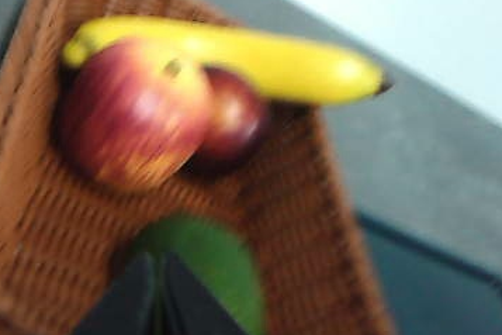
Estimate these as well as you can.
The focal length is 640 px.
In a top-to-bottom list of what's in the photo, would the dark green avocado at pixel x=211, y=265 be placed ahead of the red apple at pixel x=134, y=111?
No.
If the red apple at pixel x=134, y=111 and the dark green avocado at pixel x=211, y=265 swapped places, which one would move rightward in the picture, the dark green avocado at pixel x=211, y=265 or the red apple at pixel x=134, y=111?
The red apple.
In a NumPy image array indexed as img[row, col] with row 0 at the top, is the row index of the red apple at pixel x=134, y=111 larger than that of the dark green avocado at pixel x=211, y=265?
No.
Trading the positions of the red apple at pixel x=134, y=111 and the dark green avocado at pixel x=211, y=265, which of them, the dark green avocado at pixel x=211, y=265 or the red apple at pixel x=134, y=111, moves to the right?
The red apple.
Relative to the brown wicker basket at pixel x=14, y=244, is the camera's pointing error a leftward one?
No.
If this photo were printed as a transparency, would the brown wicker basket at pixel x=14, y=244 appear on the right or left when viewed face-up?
Left.
